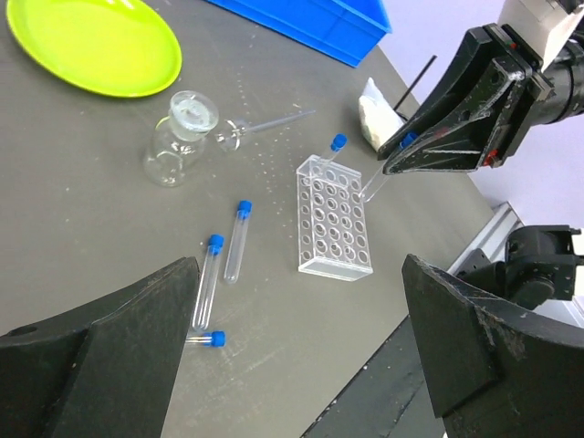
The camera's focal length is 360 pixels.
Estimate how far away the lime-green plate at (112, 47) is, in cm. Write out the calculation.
Real span ≈ 14.5 cm
Edge pixels: (24, 48), (180, 48)
Span in pixels = 180 - 24 = 156 px
Distance = focal length * real span / span in pixels = 360 * 14.5 / 156 = 33.5 cm
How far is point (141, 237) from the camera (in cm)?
30.5
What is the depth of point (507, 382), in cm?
7.3
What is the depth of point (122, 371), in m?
0.088
